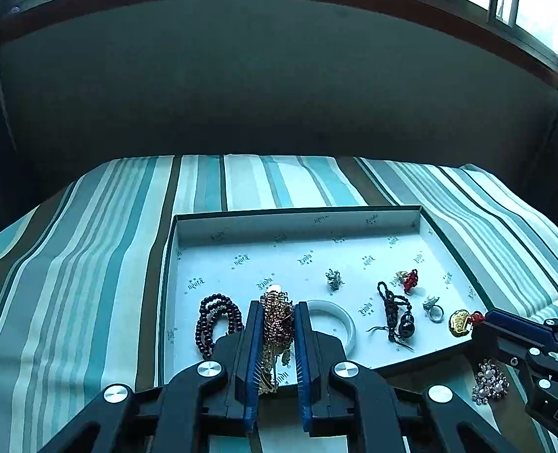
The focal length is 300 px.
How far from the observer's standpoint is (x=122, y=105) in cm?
65.7

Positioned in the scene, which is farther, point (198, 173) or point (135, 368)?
point (198, 173)

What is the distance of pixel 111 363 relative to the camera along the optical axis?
0.731ft

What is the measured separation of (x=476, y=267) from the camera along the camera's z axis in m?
0.358

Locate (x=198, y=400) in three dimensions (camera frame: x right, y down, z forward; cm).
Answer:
(-1.9, 4.2, 6.2)

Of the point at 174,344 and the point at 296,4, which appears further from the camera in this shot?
the point at 296,4

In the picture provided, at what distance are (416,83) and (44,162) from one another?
1.115 metres

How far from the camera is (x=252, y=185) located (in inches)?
18.43

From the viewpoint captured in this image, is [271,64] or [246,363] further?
[271,64]

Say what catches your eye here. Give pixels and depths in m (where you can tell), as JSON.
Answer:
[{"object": "gold chain", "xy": [277, 318]}, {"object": "open tray", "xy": [423, 222], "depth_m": 0.389}]

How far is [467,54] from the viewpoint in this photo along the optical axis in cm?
68.9

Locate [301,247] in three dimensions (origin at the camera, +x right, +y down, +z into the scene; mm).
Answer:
(27, 25, 362)

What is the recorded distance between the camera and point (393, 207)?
389mm

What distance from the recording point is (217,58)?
0.638 m

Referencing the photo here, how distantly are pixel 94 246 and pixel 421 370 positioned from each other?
40.9 centimetres

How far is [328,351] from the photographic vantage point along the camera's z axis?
86 millimetres

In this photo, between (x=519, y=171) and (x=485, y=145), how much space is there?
32.2 centimetres

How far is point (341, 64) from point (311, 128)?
0.199 m
